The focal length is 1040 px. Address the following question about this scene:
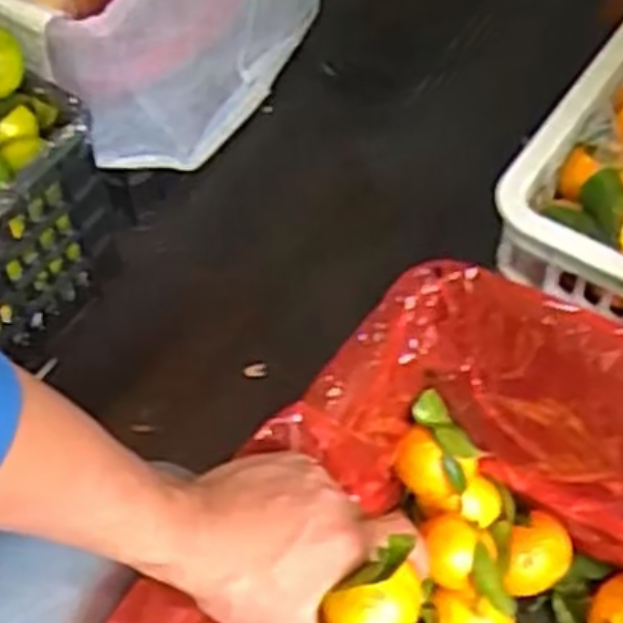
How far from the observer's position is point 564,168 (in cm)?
71.5

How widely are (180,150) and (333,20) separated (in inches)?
10.01

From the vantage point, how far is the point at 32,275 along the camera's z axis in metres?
0.818

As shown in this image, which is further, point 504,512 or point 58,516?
point 504,512

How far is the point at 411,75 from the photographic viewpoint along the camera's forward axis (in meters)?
1.006

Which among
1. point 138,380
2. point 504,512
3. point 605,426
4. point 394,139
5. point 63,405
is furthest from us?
point 394,139

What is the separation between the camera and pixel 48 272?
83.2cm

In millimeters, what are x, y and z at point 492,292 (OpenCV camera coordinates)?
(107, -12, 635)

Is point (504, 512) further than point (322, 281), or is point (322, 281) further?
point (322, 281)

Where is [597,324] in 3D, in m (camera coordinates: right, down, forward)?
(0.170, 0.007, 0.642)

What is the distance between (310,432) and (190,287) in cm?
35.4

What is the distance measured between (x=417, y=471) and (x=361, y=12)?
1.561 feet

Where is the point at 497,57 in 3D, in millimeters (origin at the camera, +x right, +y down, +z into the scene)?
(173, -239, 991)

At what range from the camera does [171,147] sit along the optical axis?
0.832 meters

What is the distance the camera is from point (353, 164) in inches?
39.37

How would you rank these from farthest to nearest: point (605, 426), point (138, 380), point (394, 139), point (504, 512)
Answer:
point (394, 139) > point (138, 380) > point (504, 512) > point (605, 426)

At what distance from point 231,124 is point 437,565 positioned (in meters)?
0.399

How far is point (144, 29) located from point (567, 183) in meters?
0.322

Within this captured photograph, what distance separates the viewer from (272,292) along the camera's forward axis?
0.912 meters

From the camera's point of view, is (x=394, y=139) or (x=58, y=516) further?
(x=394, y=139)

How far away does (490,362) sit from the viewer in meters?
0.682

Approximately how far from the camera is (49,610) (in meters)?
0.549

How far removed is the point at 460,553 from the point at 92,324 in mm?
371
